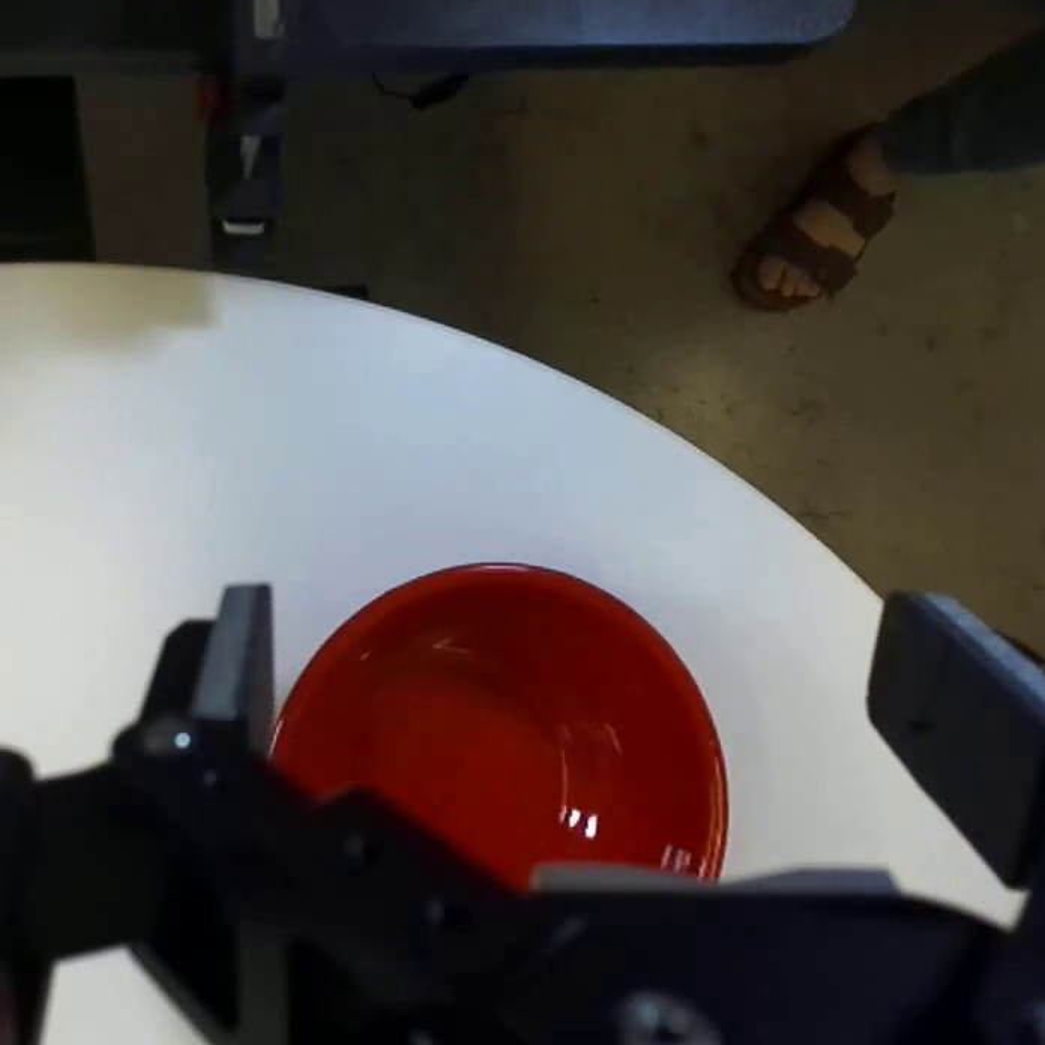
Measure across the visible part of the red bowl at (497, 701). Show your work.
True span ≈ 14.8 cm
Edge pixels: (333, 635), (725, 816)
Span in pixels = √((725 − 333)² + (816 − 635)²) = 432 px
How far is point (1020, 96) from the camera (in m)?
1.027
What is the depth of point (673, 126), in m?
1.298
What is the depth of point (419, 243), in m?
1.235
